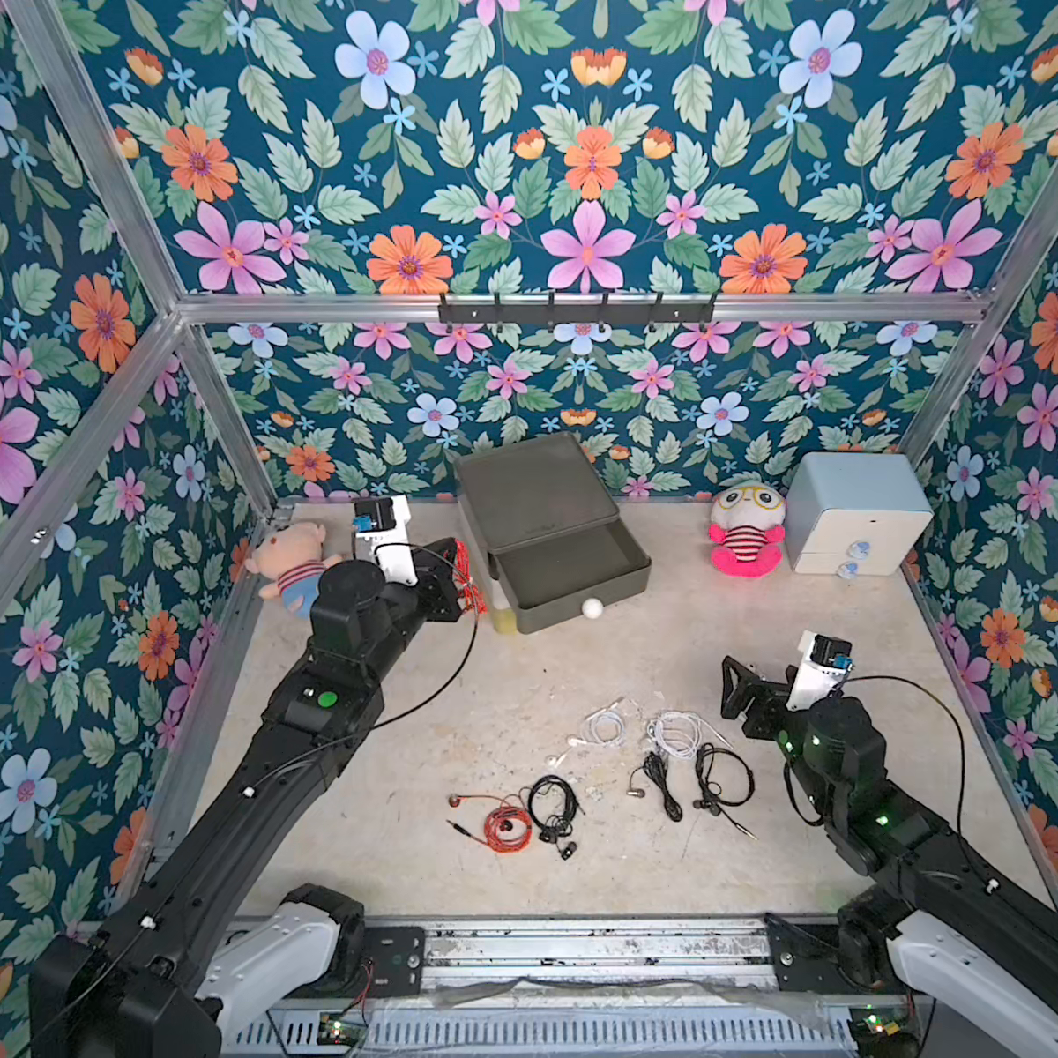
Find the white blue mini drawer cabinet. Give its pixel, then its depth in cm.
(846, 515), 100.6 cm
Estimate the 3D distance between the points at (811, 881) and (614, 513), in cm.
53.7
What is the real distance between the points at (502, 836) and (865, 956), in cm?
42.7
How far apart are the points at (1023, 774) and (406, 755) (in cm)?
87.7
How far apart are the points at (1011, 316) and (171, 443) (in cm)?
125.6
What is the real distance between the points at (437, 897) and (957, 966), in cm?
55.4
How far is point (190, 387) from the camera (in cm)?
103.0
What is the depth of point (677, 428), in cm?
114.3
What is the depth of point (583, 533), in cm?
90.2
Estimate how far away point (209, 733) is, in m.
0.958
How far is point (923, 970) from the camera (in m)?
0.604
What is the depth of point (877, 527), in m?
1.020
